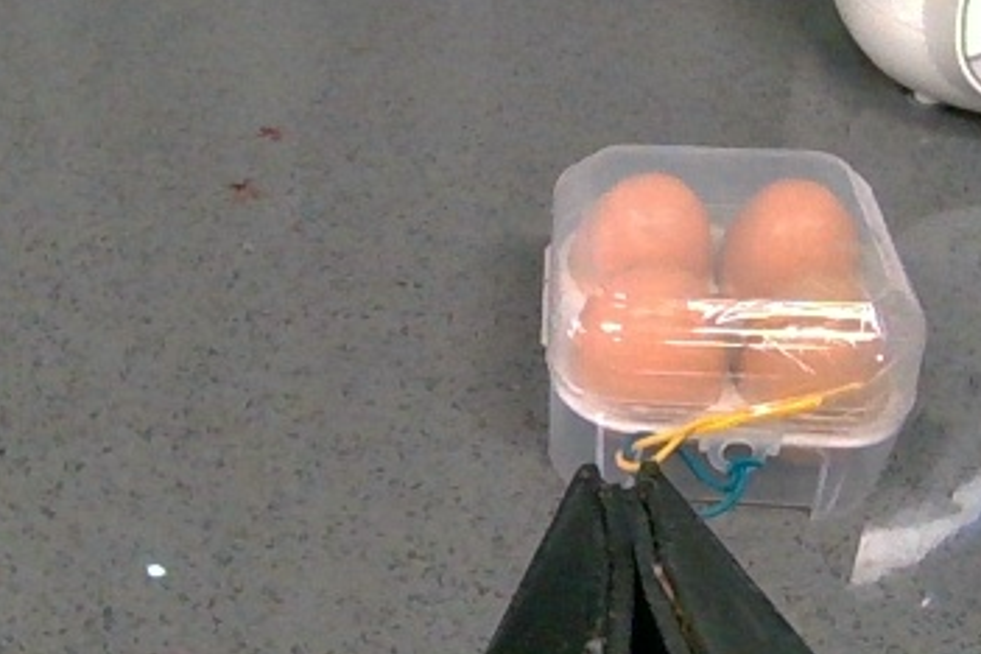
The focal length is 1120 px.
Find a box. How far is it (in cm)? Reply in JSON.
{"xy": [730, 317], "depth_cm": 29.2}
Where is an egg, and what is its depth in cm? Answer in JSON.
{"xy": [792, 238], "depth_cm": 32.7}
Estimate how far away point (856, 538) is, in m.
0.309
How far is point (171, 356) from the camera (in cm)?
35.6
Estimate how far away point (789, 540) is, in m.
0.306
